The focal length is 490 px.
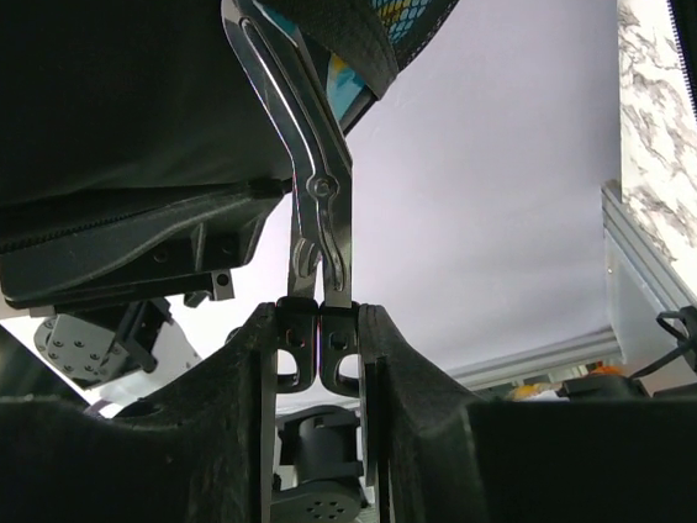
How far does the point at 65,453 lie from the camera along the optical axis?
1.36 inches

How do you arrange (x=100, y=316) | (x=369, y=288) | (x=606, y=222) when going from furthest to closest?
1. (x=369, y=288)
2. (x=606, y=222)
3. (x=100, y=316)

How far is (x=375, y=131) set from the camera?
557mm

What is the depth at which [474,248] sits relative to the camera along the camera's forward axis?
0.676 metres

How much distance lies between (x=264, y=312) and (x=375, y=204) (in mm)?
506

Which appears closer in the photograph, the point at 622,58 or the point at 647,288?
the point at 622,58

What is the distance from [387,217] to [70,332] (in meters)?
0.418

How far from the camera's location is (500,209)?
633 millimetres

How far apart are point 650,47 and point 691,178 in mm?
113

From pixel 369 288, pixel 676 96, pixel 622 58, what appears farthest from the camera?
pixel 369 288

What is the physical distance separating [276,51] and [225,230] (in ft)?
0.388

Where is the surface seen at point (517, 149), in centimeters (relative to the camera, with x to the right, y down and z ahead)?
(20.1, -13.3, 57.5)

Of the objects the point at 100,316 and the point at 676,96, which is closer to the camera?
the point at 100,316

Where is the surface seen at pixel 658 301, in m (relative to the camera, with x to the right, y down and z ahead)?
(0.347, 0.045, 0.543)

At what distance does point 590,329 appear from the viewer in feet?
2.600

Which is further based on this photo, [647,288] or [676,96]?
[647,288]

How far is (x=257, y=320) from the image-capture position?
4.86 inches

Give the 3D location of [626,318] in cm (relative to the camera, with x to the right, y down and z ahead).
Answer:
(39.1, 8.1, 68.3)

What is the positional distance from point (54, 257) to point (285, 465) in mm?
329

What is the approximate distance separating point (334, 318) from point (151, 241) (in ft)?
0.291

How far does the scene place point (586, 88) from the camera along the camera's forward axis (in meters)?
0.525

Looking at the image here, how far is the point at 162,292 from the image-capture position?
22.9 cm

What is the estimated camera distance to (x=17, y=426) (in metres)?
0.033
